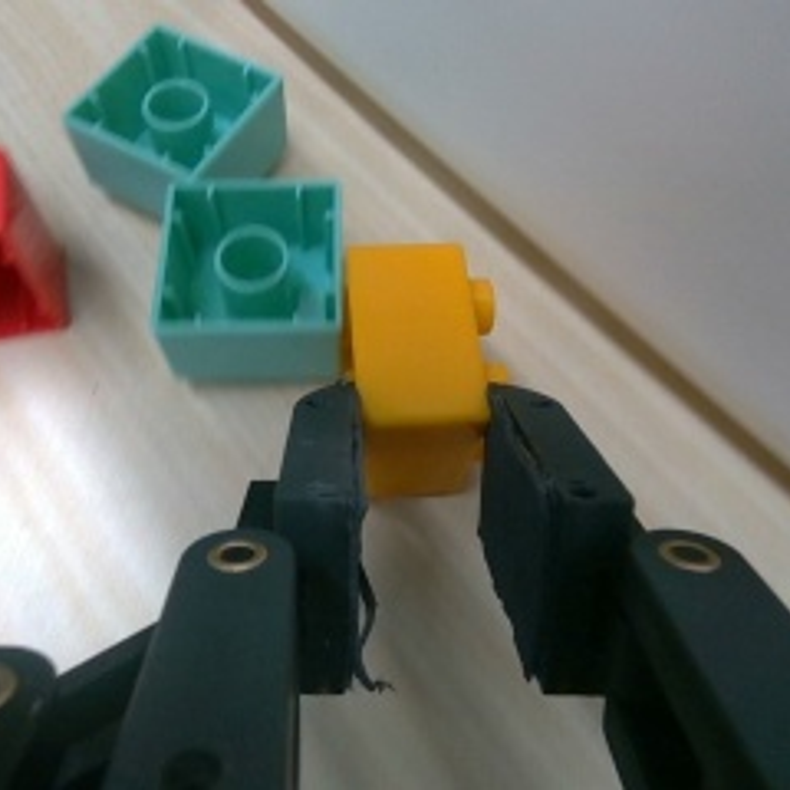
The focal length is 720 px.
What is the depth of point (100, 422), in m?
0.135
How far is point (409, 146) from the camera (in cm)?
16.5
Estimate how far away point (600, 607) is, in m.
0.077
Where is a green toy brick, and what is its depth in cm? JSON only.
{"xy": [176, 123], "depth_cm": 14.8}
